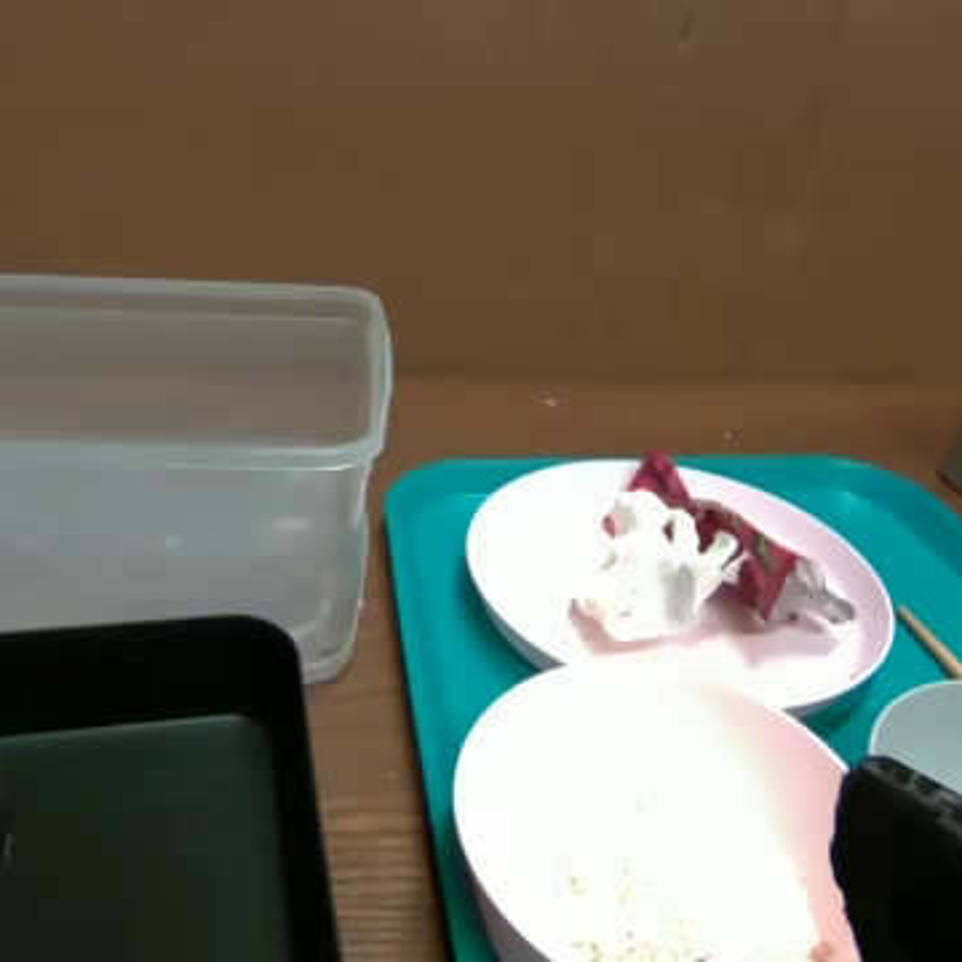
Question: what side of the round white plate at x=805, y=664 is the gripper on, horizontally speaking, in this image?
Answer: left

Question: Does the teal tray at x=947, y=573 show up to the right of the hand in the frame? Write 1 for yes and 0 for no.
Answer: 1

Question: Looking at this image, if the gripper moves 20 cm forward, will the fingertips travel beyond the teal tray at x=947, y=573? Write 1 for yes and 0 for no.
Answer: 0

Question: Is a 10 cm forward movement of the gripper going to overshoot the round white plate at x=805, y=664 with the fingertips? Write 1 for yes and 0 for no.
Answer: 0

